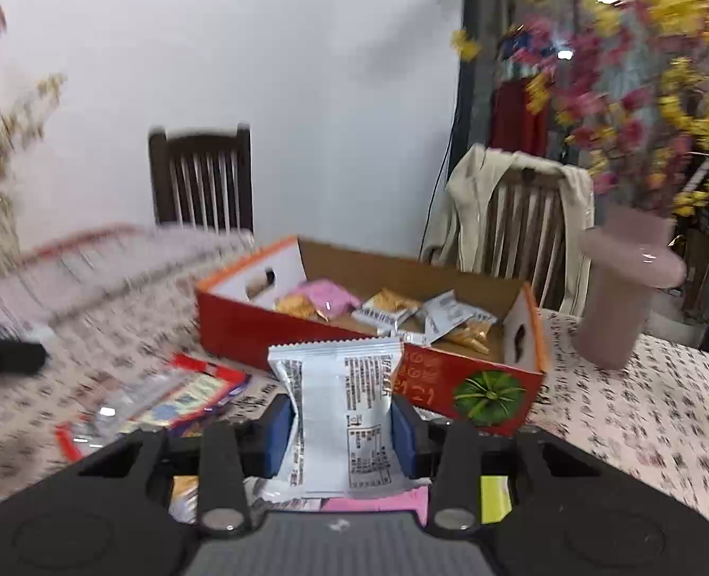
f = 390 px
How much distance separates the camera from the white snack packet near <340, 405> in m? Leave out the unit.
0.126
How far is the pink vase near <619, 289> from where the picture was taken in m? Leave out the unit.
0.387
Is the point at <409, 180> or the point at <181, 404> the nearer one?
point at <181, 404>
I need the actual distance from the pink vase near <619, 289> to the white snack packet near <340, 405>, not the on-screen one. Give it in m. Leave out the unit.
0.411
distance from camera to the point at <564, 63> in m? Leave out the unit.
0.354
The point at <209, 193> is how far from the camera in m? Leave out the unit.
1.089
0.03 meters: is the point at <602, 512> farther than that from the camera?
yes
Please compute the straight-line distance between the point at <237, 49> and the point at <564, 63>. Give it in m. Leave out the unit.
1.059
